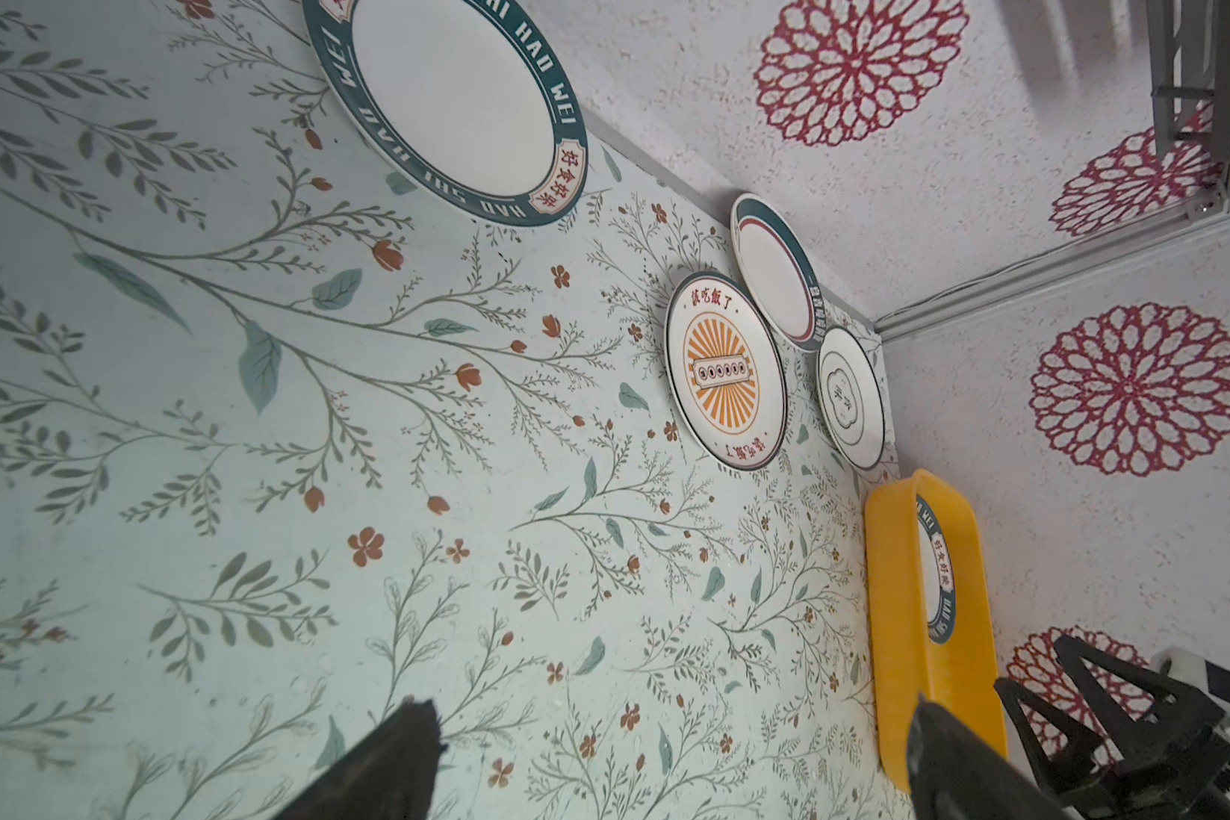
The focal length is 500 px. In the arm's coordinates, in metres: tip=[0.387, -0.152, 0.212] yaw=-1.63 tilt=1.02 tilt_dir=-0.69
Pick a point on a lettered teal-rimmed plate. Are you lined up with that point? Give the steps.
Lettered teal-rimmed plate: pixel (446, 76)
Where the gripper would land, going straight down: (360, 660)
Gap right in the picture ≈ -0.003 m
Gap up in the picture ≈ 0.331 m
Picture right, in the arm's axes = (cos(yaw), sin(yaw)) = (cos(-1.63), sin(-1.63)) = (-0.059, -0.998)
Picture up, in the arm's axes = (-sin(yaw), cos(yaw)) = (0.998, -0.059)
Move = gap right × picture right + gap up × picture up = -0.003 × (-0.059, -0.998) + 0.331 × (0.998, -0.059) = (0.331, -0.017) m
Goal = tip + move = (0.387, -0.152) + (0.331, -0.017) = (0.718, -0.169) m
Length of the move = √(0.331² + (-0.017)²) = 0.331 m
Lined up (within 0.02 m)? 0.331 ≥ 0.02, so no
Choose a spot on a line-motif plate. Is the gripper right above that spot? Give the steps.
Line-motif plate: pixel (721, 356)
Where the gripper would land, going straight down: (360, 660)
Gap right in the picture ≈ 0.267 m
Gap up in the picture ≈ 0.237 m
Picture right, in the arm's axes = (cos(yaw), sin(yaw)) = (cos(-1.63), sin(-1.63)) = (-0.059, -0.998)
Picture up, in the arm's axes = (-sin(yaw), cos(yaw)) = (0.998, -0.059)
Move = gap right × picture right + gap up × picture up = 0.267 × (-0.059, -0.998) + 0.237 × (0.998, -0.059) = (0.221, -0.280) m
Goal = tip + move = (0.387, -0.152) + (0.221, -0.280) = (0.608, -0.432) m
Length of the move = √(0.221² + (-0.280)²) = 0.357 m
Lined up (within 0.02 m)? 0.357 ≥ 0.02, so no
